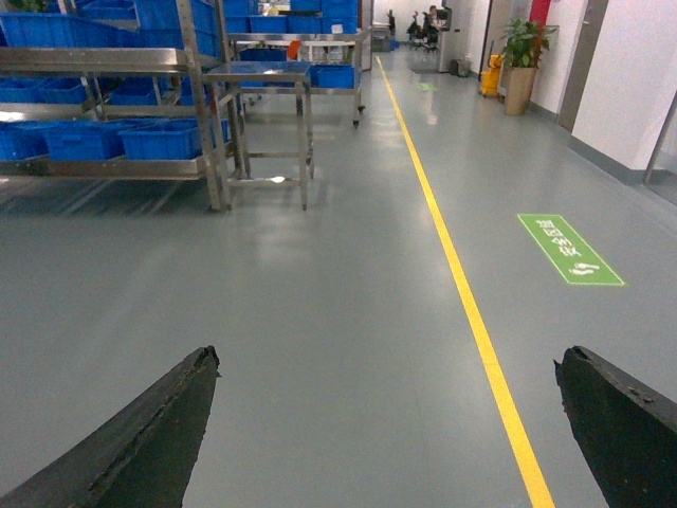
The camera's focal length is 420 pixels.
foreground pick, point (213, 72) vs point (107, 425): point (107, 425)
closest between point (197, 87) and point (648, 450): point (648, 450)
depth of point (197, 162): 2.33m
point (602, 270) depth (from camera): 2.04m
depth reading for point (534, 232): 2.38m
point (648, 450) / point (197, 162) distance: 2.48m
